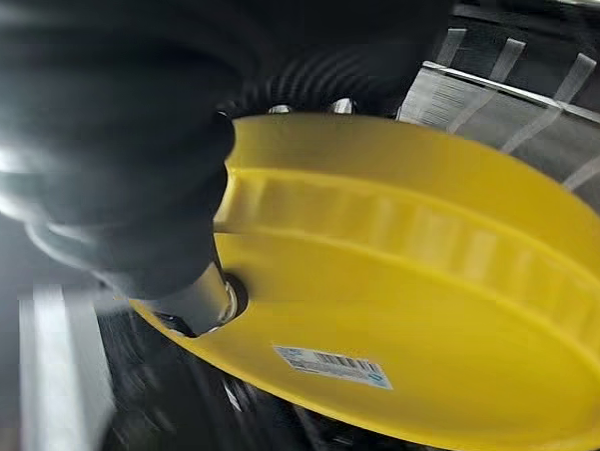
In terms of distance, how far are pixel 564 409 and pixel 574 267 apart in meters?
0.083

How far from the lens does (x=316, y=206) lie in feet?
0.241

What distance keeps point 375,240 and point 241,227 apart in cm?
3.3

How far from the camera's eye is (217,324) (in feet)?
0.318

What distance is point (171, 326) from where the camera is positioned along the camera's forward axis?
0.081 metres

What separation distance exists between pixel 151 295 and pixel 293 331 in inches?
3.58

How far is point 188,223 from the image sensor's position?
0.061 metres

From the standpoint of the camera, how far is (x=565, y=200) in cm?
8.2

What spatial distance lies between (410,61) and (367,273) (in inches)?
2.29

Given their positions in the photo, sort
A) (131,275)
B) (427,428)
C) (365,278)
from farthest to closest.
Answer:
(427,428) → (365,278) → (131,275)

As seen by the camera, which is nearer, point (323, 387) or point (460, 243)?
point (460, 243)

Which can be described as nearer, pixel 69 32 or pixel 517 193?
pixel 69 32

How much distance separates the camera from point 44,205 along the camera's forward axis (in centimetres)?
4.6

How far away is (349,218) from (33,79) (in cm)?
5.8

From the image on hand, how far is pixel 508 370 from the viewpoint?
4.62 inches

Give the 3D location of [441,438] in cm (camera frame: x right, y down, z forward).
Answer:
(8.1, 12.2, 18.0)

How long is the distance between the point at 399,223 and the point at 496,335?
6.4 centimetres

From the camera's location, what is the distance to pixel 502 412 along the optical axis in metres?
0.142

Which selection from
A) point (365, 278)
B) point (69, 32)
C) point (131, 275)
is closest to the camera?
point (69, 32)

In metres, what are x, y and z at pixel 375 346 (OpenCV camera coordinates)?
(0.033, 0.052, 0.136)

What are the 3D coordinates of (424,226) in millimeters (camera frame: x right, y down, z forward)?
(27, 0, 69)

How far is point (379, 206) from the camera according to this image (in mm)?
71

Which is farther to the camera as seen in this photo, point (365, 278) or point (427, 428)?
point (427, 428)
